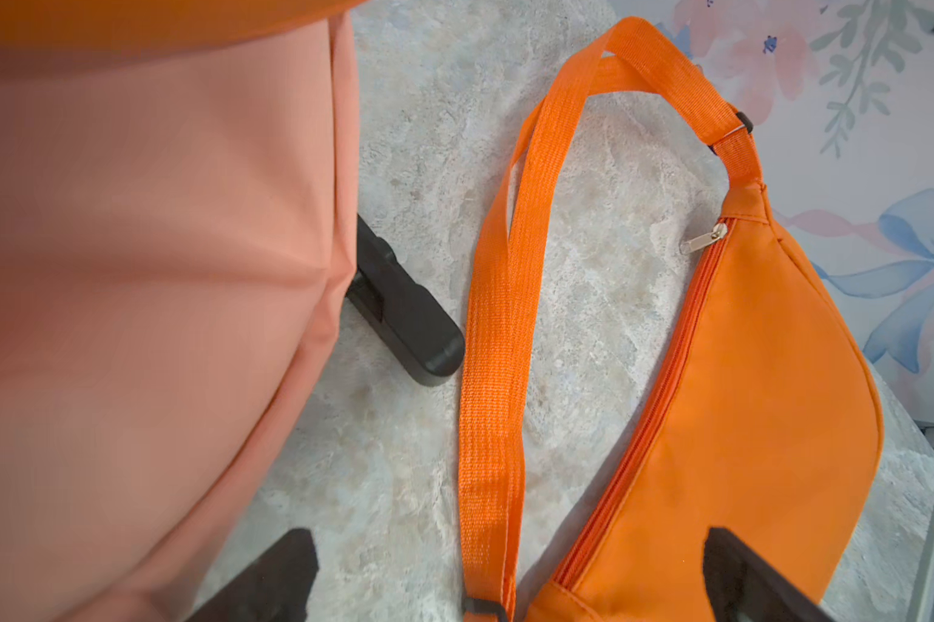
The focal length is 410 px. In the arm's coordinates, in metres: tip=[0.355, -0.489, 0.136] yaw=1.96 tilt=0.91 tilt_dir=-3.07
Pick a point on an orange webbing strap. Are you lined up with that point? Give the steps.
Orange webbing strap: pixel (650, 68)
Spot straight below the gripper: (422, 515)
Error right in the image ≈ 0.133 m
Error up in the image ≈ 0.276 m
Image right, in the arm's axes = (cos(yaw), sin(yaw)) = (cos(1.96), sin(1.96)) = (-0.379, 0.925)
Image up, in the arm's axes = (-sin(yaw), cos(yaw)) = (-0.925, -0.379)
Move = error right × image right + error up × image up = 0.133 × (-0.379, 0.925) + 0.276 × (-0.925, -0.379) = (-0.306, 0.018) m
New position = tip + move = (0.355, -0.489) + (-0.306, 0.018) = (0.049, -0.471) m
Length of the move = √((-0.306)² + 0.018²) = 0.307 m
Lined up (within 0.02 m)? 0.307 ≥ 0.02, so no
